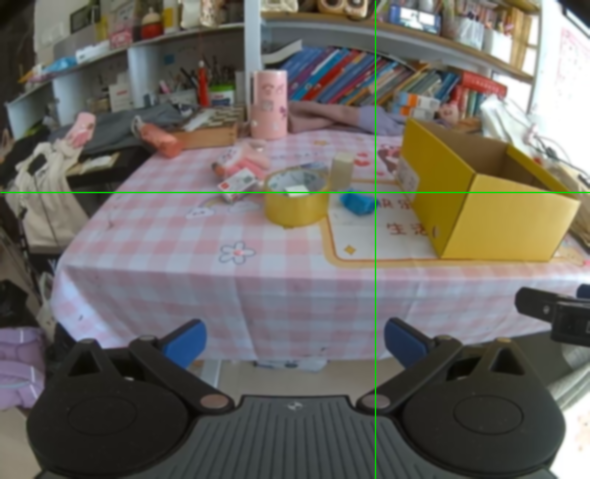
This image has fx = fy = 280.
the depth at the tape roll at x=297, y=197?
314 millimeters
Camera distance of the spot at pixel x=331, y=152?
534 millimeters
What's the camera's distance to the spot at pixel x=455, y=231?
273 millimeters
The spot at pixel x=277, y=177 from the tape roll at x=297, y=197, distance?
66 millimeters
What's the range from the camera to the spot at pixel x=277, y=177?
360 millimeters
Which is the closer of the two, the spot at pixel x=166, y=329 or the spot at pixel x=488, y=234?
the spot at pixel x=488, y=234
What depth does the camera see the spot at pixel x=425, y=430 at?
46 millimeters
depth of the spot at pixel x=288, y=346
360 millimeters
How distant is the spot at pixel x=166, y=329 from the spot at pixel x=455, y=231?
387 millimeters
